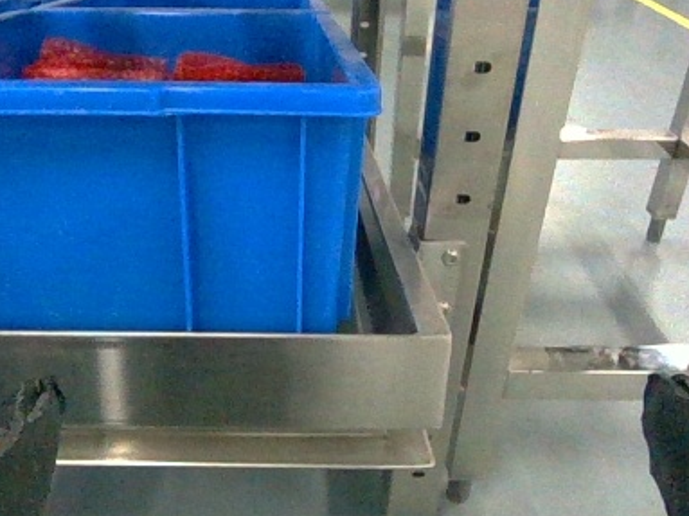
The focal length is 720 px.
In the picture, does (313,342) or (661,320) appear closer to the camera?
(313,342)

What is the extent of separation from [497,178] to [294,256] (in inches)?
7.49

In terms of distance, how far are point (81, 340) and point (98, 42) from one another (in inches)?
20.21

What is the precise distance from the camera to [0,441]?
80 mm

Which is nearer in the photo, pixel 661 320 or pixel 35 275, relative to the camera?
pixel 35 275

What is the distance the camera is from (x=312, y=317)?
441 millimetres

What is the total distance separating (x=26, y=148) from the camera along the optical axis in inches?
14.74

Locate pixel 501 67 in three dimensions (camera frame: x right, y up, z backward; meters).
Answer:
(0.103, 0.128, -0.489)

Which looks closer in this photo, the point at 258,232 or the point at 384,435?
the point at 258,232

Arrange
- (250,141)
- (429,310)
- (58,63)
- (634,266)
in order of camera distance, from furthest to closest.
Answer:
1. (634,266)
2. (58,63)
3. (429,310)
4. (250,141)

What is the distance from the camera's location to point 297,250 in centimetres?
41.6

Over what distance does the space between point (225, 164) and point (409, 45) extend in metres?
0.793

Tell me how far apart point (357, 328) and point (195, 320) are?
0.446 ft

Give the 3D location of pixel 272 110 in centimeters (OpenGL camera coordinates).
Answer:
(-3.8, 7.7, -37.5)

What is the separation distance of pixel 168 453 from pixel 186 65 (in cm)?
43.3

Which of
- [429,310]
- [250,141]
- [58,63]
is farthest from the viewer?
[58,63]

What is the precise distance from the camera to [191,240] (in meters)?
0.412

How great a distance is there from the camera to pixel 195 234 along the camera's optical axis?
1.352ft

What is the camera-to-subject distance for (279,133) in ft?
1.280

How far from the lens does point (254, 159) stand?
0.395 meters

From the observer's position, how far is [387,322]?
505mm

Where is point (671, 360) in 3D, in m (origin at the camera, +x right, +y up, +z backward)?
(0.324, -0.102, -0.749)

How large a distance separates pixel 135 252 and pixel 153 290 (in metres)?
0.027
